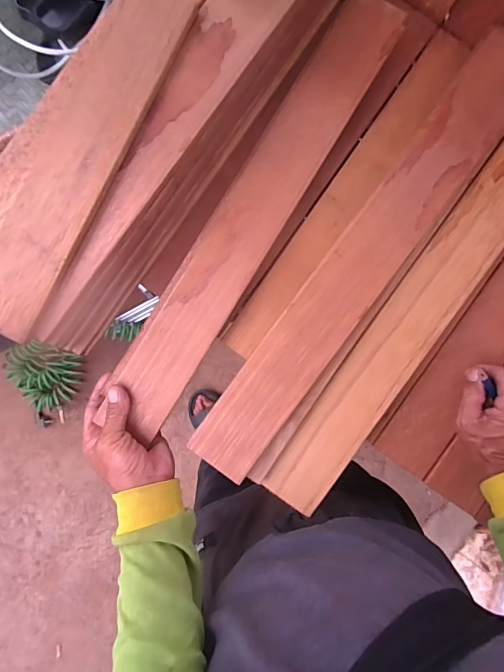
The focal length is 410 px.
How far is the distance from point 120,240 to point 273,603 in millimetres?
321

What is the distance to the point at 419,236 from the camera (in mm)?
397

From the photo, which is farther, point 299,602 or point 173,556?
point 173,556

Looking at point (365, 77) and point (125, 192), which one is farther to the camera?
point (365, 77)

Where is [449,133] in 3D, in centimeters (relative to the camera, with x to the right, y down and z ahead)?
(19.6, -20.1, 39.3)

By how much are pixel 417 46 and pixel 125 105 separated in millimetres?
327

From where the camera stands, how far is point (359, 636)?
9.76 inches

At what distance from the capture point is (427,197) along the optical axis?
39.4cm

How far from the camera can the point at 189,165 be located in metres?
0.38

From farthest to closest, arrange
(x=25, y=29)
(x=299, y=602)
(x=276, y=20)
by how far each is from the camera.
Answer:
(x=25, y=29) → (x=276, y=20) → (x=299, y=602)

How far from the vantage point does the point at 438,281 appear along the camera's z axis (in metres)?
0.42

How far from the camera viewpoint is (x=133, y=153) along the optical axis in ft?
1.18

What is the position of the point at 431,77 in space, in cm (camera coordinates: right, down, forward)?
(19.5, -28.2, 43.0)

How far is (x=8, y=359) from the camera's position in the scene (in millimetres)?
1243

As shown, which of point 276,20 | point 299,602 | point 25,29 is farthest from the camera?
point 25,29

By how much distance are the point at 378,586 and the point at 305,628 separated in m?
0.06

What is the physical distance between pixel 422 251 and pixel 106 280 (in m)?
0.32

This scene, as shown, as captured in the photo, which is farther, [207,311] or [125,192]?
[207,311]

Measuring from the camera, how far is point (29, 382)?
1.26 metres

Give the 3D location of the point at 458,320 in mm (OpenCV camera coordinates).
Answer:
(225, -18, 442)

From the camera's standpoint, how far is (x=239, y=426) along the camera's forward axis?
40.5cm

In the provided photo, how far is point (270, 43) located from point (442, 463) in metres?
0.46

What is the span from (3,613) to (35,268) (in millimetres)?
1492
